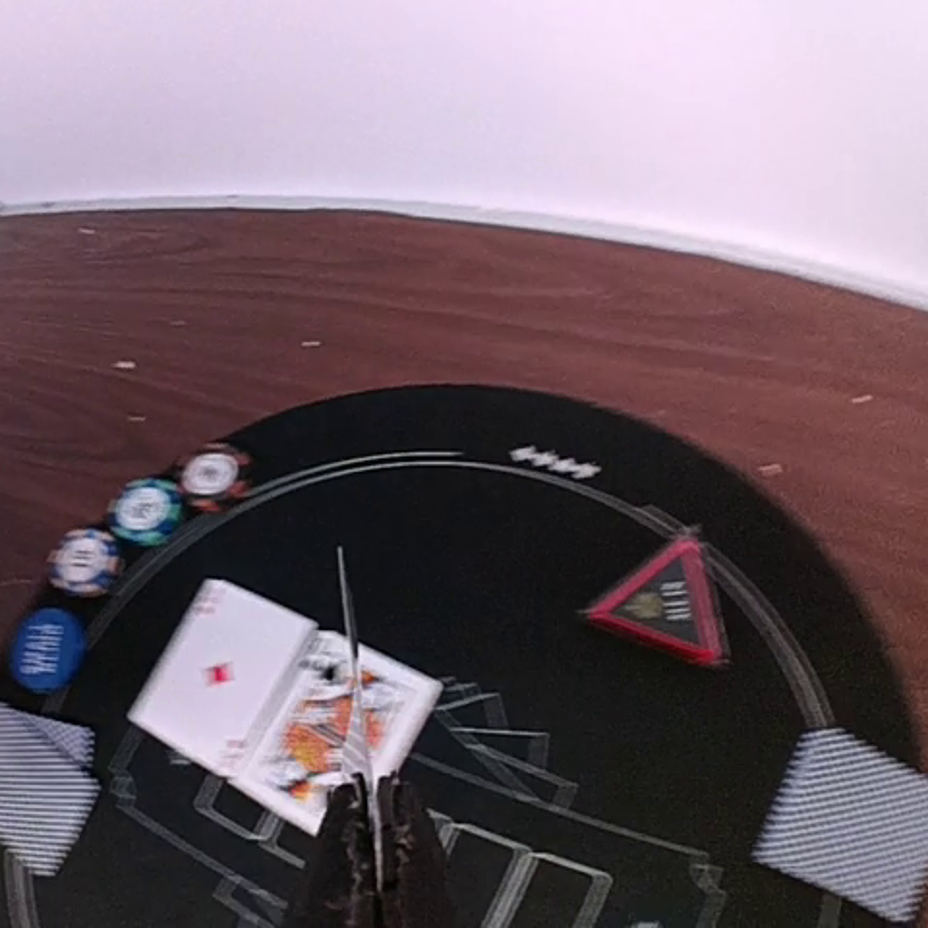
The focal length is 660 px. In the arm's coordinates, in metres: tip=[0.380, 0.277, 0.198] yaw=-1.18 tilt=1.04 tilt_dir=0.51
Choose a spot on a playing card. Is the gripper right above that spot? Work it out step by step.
Playing card: pixel (234, 648)
Spot straight below the gripper: (467, 838)
Error right in the picture ≈ -0.107 m
Error up in the picture ≈ 0.094 m
Picture right, in the arm's axes = (cos(yaw), sin(yaw)) = (cos(-1.18), sin(-1.18)) = (0.381, -0.925)
Picture up, in the arm's axes = (-sin(yaw), cos(yaw)) = (0.925, 0.381)
Move = error right × picture right + error up × picture up = -0.107 × (0.381, -0.925) + 0.094 × (0.925, 0.381) = (0.046, 0.135) m
New position = tip + move = (0.380, 0.277) + (0.046, 0.135) = (0.426, 0.412) m
Length of the move = √(0.046² + 0.135²) = 0.143 m
Lined up (within 0.02 m)? 0.143 ≥ 0.02, so no
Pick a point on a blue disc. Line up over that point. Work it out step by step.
Blue disc: pixel (51, 646)
Spot straight below the gripper: (467, 838)
Error right in the picture ≈ -0.219 m
Error up in the picture ≈ 0.094 m
Picture right, in the arm's axes = (cos(yaw), sin(yaw)) = (cos(-1.18), sin(-1.18)) = (0.381, -0.925)
Picture up, in the arm's axes = (-sin(yaw), cos(yaw)) = (0.925, 0.381)
Move = error right × picture right + error up × picture up = -0.219 × (0.381, -0.925) + 0.094 × (0.925, 0.381) = (0.004, 0.238) m
New position = tip + move = (0.380, 0.277) + (0.004, 0.238) = (0.384, 0.515) m
Length of the move = √(0.004² + 0.238²) = 0.238 m
Lined up before the move (within 0.02 m)? 0.238 ≥ 0.02, so no
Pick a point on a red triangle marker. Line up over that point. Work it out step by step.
Red triangle marker: pixel (664, 608)
Spot straight below the gripper: (467, 838)
Error right in the picture ≈ 0.095 m
Error up in the picture ≈ 0.089 m
Picture right, in the arm's axes = (cos(yaw), sin(yaw)) = (cos(-1.18), sin(-1.18)) = (0.381, -0.925)
Picture up, in the arm's axes = (-sin(yaw), cos(yaw)) = (0.925, 0.381)
Move = error right × picture right + error up × picture up = 0.095 × (0.381, -0.925) + 0.089 × (0.925, 0.381) = (0.119, -0.054) m
New position = tip + move = (0.380, 0.277) + (0.119, -0.054) = (0.499, 0.223) m
Length of the move = √(0.119² + (-0.054)²) = 0.131 m
Lined up before the move (within 0.02 m)? 0.131 ≥ 0.02, so no
